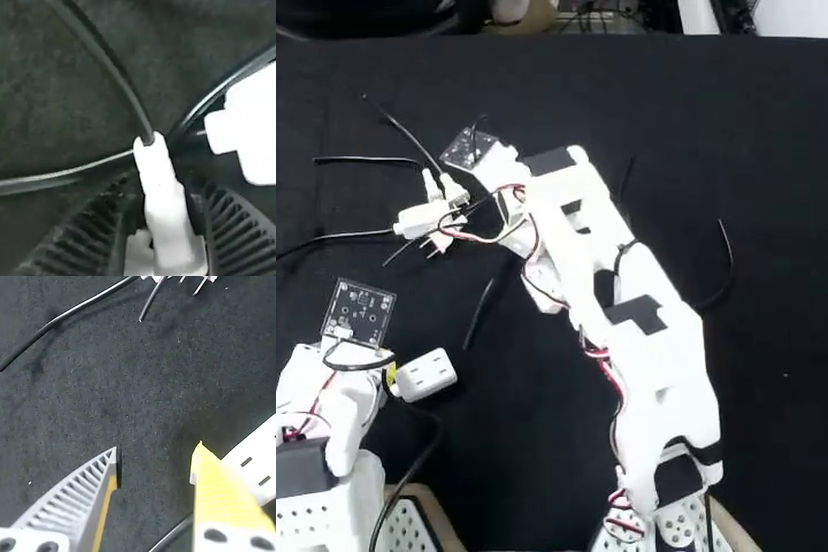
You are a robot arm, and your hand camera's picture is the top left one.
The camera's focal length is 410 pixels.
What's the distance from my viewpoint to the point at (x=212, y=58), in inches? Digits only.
4.5

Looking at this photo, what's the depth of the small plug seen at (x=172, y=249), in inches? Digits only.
4.6

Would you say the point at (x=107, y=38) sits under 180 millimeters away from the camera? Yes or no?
Yes

